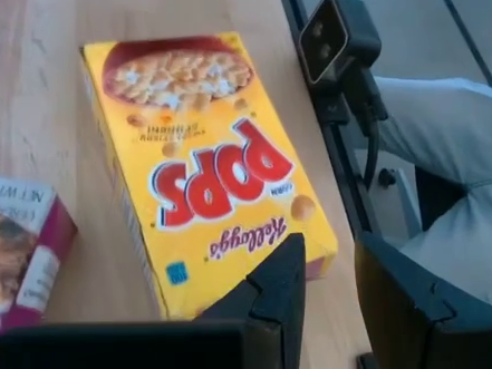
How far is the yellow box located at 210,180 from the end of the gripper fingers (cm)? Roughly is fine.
My estimate: 6 centimetres.
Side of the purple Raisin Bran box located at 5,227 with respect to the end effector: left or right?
My answer: left.
